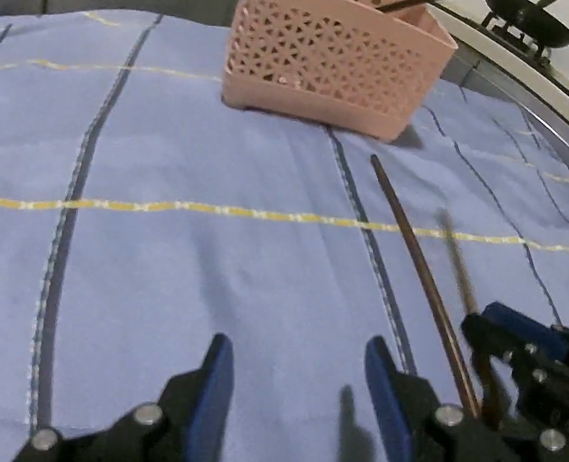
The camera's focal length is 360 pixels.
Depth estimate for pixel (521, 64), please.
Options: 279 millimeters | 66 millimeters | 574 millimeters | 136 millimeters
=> 574 millimeters
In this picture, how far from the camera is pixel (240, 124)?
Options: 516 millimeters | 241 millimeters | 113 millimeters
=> 241 millimeters
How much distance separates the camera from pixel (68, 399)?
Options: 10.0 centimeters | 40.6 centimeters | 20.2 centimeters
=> 10.0 centimeters
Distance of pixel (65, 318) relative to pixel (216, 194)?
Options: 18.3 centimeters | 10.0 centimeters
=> 10.0 centimeters
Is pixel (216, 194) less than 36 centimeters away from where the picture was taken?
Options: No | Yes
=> Yes
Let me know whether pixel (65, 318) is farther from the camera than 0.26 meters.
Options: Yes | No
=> No
